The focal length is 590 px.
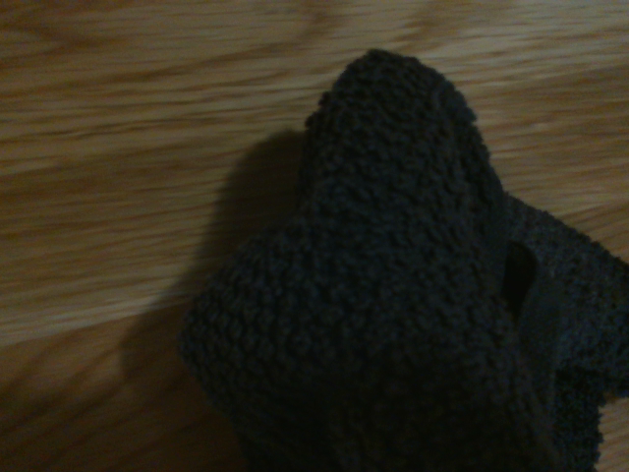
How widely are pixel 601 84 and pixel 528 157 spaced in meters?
0.045

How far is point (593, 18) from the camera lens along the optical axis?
23.4 centimetres

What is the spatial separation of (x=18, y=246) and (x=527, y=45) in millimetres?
190

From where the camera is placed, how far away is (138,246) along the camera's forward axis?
18.7cm

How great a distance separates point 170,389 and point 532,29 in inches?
7.22

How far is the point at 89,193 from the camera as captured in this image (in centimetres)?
18.8

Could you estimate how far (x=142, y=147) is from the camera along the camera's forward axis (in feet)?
0.636

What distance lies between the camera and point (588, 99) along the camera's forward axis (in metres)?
0.225

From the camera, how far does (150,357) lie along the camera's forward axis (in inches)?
7.11

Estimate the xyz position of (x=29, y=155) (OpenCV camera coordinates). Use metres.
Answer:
(-0.089, -0.023, 0.187)

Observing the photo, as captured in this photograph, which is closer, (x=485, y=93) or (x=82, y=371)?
(x=82, y=371)

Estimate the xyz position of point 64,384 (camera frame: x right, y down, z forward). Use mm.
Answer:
(-73, 45, 175)

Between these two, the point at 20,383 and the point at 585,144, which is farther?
the point at 585,144

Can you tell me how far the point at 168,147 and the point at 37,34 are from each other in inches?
2.22

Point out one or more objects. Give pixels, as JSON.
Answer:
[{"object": "knobbly dark cloth", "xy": [393, 296]}]

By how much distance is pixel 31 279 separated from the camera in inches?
7.09

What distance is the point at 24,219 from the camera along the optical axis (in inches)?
7.21
